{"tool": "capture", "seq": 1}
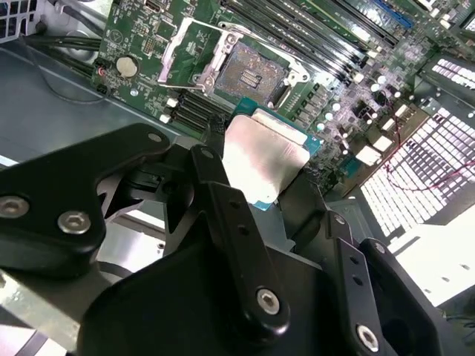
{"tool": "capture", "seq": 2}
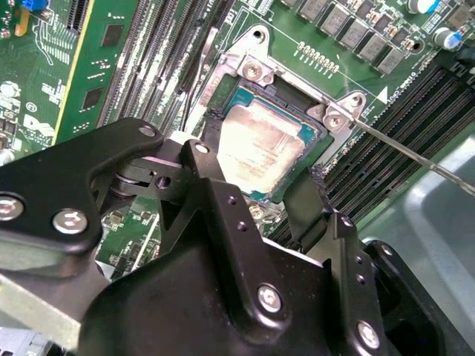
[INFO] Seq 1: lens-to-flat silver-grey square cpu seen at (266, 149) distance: 14 centimetres
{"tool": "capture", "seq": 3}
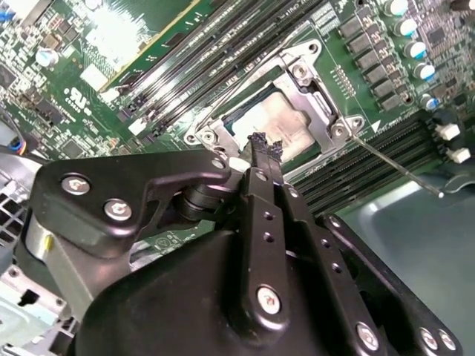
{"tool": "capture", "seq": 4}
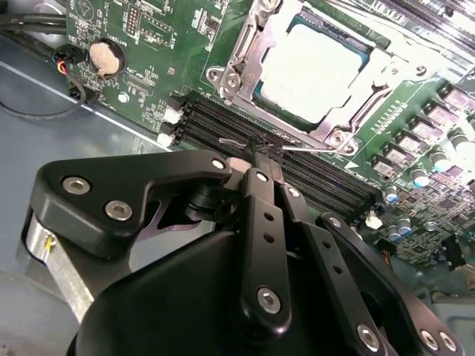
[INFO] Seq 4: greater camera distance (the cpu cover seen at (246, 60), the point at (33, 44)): the point at (33, 44)
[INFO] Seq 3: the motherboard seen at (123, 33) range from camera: 17 centimetres
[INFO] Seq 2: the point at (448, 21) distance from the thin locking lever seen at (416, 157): 6 centimetres
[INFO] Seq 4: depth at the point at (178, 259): 7 centimetres
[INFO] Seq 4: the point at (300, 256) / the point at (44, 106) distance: 19 centimetres
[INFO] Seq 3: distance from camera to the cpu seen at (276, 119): 18 centimetres
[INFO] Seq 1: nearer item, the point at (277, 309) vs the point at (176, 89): the point at (277, 309)
